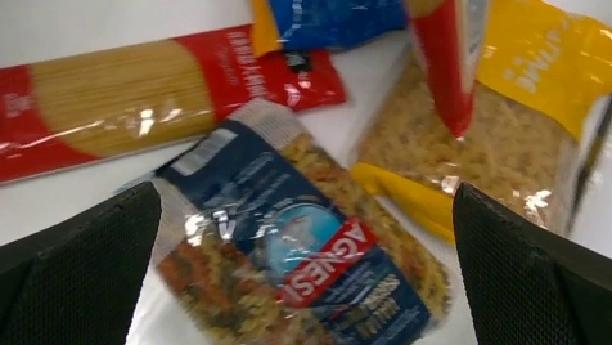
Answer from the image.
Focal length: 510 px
[request] How far is the spaghetti packet near (9, 124) displaced sideways from the gripper fingers? Tell me briefly.
[reply] Around 19.5 centimetres to the left.
[request] How far is the spaghetti packet near (9, 124) beyond where the jaws currently end, along the gripper axis? Tell me briefly.
[reply] 12.6 centimetres from the fingertips.
